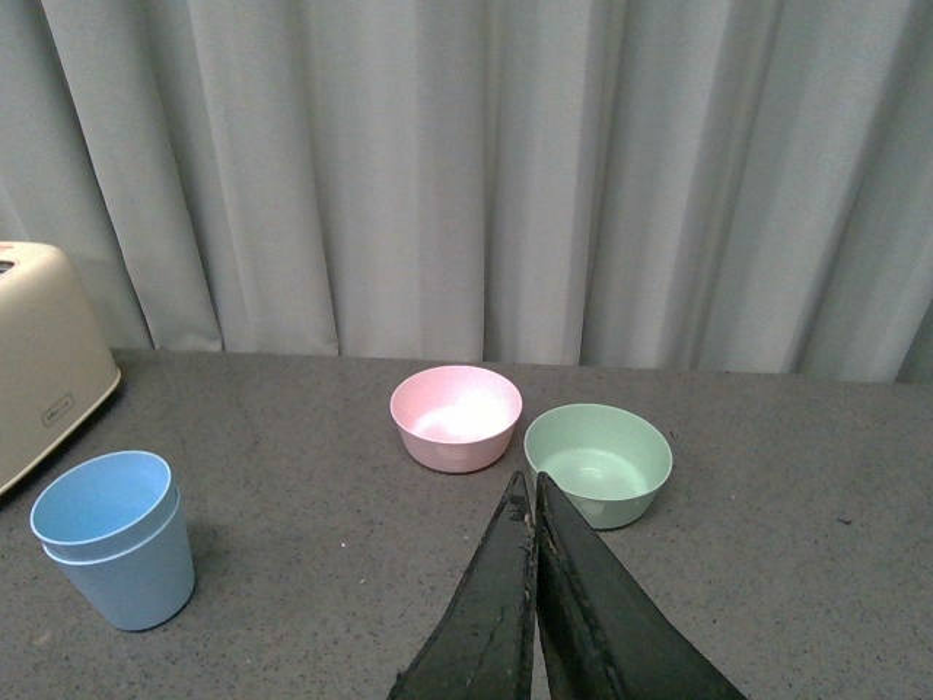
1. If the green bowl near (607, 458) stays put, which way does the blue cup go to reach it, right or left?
right
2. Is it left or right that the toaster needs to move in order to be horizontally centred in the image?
right
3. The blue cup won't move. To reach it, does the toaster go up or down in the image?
down
